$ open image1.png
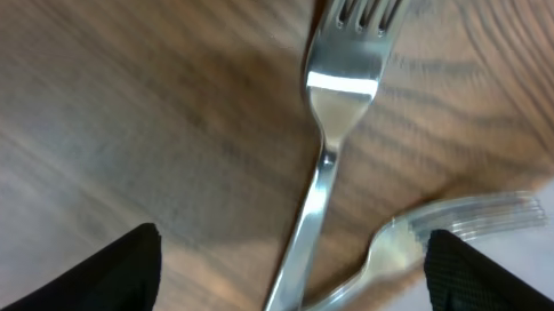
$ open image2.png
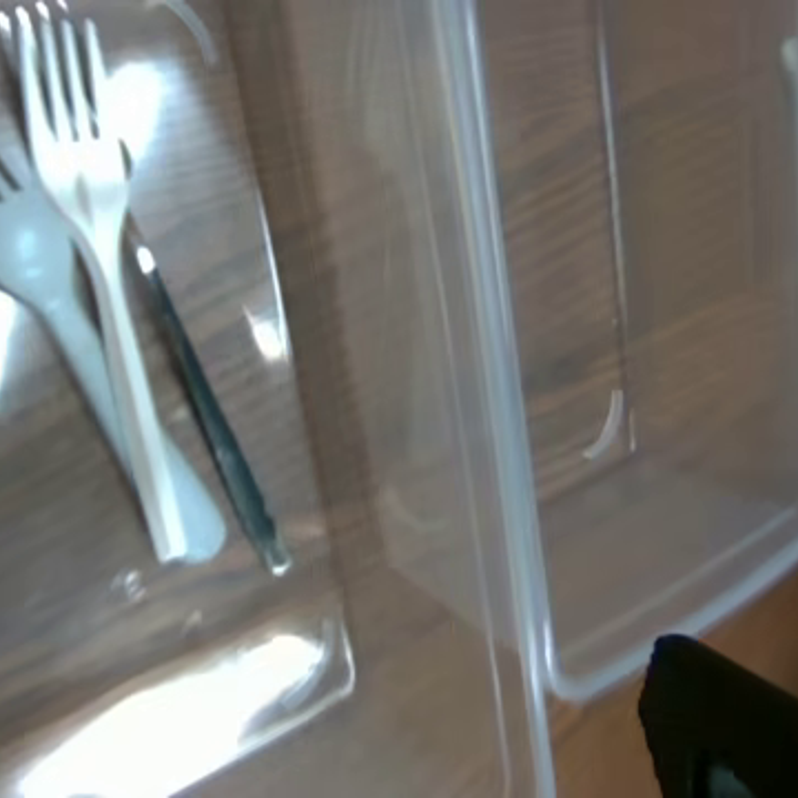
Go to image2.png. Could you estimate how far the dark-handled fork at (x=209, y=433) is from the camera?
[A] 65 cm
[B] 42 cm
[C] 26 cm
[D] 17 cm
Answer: C
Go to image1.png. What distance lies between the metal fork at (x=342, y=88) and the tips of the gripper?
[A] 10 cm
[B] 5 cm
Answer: B
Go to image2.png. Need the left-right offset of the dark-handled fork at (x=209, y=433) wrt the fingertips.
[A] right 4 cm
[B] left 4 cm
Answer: B
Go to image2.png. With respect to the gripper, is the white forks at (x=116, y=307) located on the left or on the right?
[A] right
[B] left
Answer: B
